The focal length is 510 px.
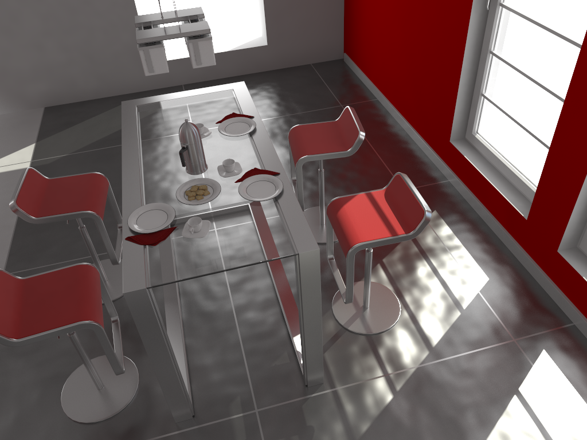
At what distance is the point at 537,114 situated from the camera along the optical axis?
310 centimetres

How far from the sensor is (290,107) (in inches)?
203

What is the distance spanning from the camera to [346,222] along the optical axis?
2.63 meters

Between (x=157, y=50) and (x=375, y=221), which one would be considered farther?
(x=375, y=221)

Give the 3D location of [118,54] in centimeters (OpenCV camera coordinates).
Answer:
(-183, -174, 533)

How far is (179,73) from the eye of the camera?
5.63 m

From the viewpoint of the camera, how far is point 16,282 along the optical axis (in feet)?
7.85

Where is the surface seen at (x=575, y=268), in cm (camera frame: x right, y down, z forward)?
(160, 28, 287)

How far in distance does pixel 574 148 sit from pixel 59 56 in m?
4.79

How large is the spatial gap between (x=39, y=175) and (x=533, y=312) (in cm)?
306

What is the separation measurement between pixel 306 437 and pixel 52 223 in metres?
2.61

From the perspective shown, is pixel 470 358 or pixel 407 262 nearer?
pixel 470 358

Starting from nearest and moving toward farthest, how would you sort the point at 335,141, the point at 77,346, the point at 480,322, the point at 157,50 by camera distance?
the point at 157,50 < the point at 77,346 < the point at 480,322 < the point at 335,141

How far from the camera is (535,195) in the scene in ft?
10.1

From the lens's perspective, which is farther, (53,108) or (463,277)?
(53,108)

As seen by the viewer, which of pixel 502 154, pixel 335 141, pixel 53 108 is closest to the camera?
pixel 335 141

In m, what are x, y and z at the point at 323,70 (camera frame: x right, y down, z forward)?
(0.34, -1.71, 5.81)

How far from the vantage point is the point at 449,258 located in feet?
11.2

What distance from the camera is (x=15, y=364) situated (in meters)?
2.95

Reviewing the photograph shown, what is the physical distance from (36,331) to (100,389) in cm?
75

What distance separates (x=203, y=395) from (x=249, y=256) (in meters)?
1.06

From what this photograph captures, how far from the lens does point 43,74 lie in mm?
5264

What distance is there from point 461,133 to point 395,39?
117cm
